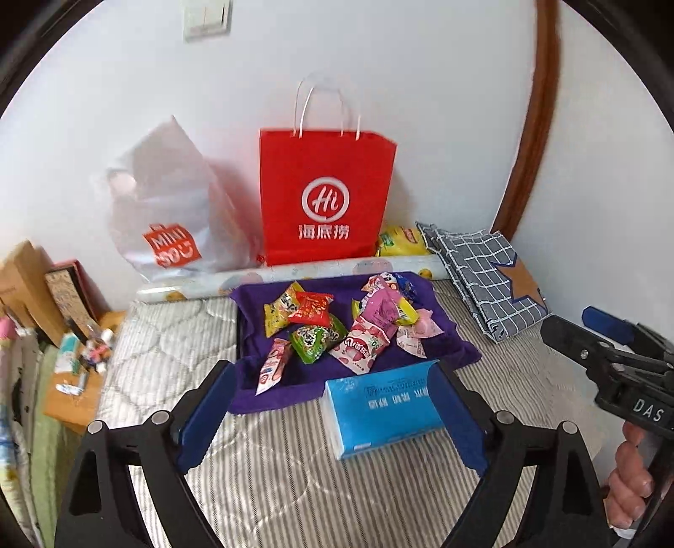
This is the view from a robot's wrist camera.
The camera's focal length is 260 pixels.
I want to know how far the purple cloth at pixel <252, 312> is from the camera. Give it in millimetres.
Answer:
Approx. 409 mm.
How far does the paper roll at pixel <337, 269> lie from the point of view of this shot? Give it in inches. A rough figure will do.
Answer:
Approx. 19 in.
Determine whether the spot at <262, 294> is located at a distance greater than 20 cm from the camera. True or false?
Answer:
True.
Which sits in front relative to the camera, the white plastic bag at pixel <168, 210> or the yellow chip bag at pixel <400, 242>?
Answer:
The white plastic bag.
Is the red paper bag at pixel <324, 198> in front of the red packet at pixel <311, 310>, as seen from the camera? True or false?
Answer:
False.
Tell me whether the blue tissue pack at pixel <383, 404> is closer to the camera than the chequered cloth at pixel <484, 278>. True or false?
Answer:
True.
